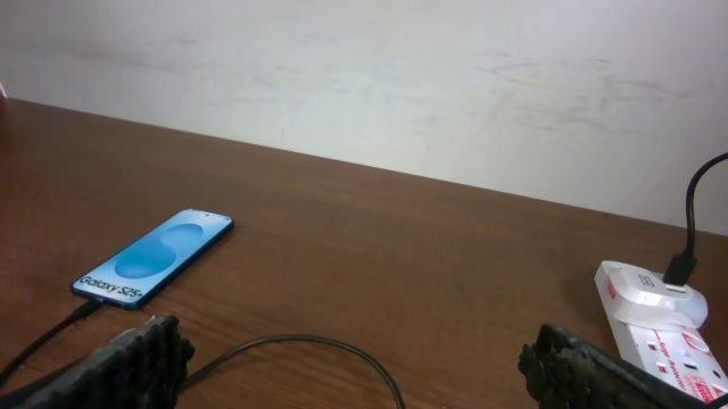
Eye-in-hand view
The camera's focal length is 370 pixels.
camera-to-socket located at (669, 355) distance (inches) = 11
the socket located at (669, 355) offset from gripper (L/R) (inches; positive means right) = +10
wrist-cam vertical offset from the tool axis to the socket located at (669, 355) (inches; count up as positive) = -6
